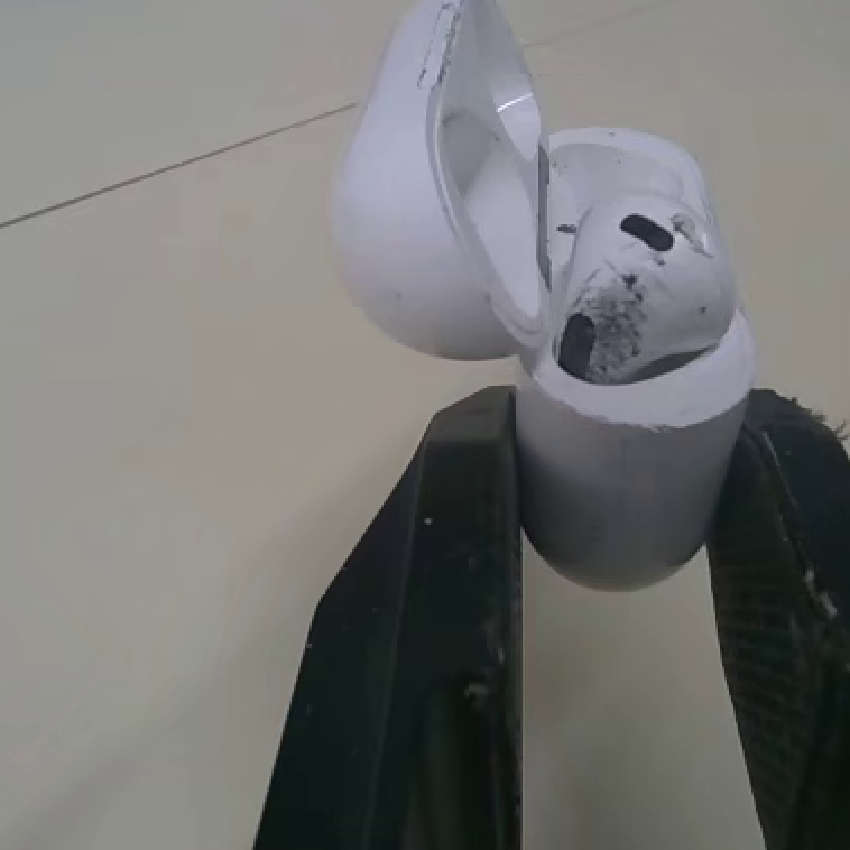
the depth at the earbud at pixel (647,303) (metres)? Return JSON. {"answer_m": 0.070}
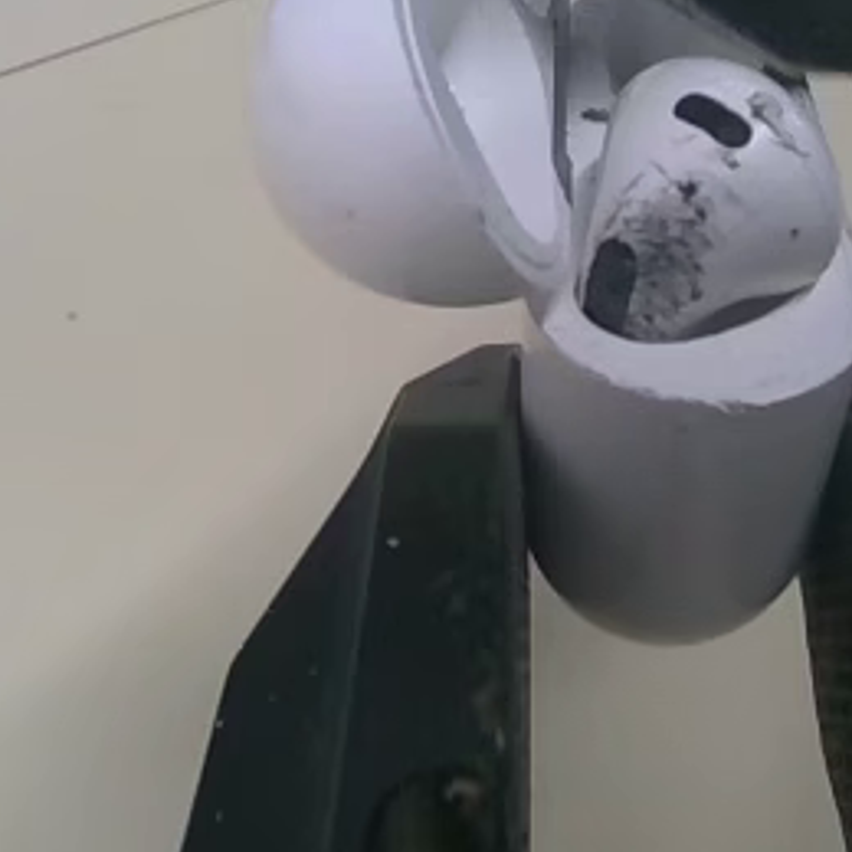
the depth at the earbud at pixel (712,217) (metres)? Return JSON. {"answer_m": 0.069}
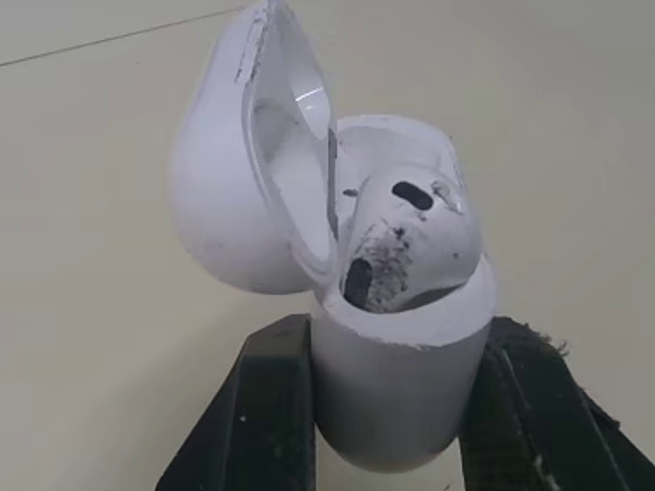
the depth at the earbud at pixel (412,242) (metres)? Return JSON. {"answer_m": 0.071}
